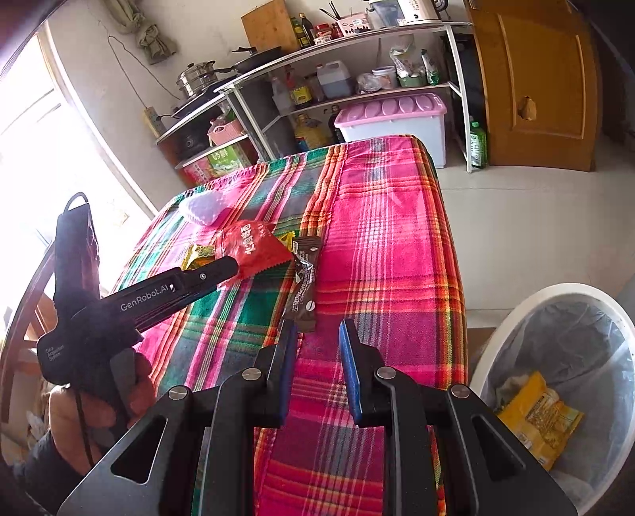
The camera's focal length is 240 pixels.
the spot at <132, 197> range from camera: 1197 mm
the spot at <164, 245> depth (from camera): 381 mm
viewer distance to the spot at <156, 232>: 453 mm
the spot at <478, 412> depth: 53 mm
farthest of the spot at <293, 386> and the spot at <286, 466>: the spot at <293, 386>
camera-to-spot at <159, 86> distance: 1085 mm
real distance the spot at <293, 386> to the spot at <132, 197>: 1653 mm
